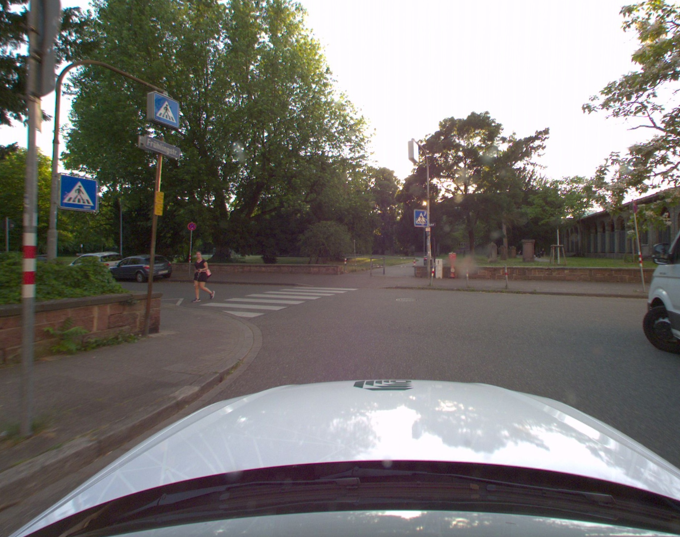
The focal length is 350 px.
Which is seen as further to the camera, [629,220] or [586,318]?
[629,220]

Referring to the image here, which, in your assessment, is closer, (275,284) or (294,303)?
(294,303)

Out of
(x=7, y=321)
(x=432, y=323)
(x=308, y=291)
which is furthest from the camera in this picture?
(x=308, y=291)

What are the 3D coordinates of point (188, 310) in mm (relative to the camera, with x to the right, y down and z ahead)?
(-3967, 1070, 9974)

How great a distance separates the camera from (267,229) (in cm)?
2350

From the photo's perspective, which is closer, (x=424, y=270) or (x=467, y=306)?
(x=467, y=306)

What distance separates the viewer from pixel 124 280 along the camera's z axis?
6950 millimetres

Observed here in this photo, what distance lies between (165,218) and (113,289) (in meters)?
25.2

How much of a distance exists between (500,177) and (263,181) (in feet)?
69.7

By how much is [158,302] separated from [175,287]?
10.1m

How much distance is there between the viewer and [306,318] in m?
8.06

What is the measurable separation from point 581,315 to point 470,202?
24257 millimetres

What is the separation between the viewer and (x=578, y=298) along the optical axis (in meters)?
9.81

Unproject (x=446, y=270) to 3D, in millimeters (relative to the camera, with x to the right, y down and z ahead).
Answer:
(5332, 93, 17051)

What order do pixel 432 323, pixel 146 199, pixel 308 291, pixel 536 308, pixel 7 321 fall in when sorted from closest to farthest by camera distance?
pixel 7 321, pixel 432 323, pixel 536 308, pixel 308 291, pixel 146 199

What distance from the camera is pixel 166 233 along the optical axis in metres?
31.2

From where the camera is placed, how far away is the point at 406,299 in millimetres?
10245

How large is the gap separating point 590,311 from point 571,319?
1314 millimetres

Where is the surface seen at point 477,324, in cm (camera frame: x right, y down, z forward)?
(268, 108, 666)

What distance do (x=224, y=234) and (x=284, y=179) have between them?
5976 mm

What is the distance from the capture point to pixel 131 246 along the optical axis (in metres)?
29.8

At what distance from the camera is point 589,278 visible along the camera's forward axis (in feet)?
46.4

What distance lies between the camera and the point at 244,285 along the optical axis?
55.7 ft
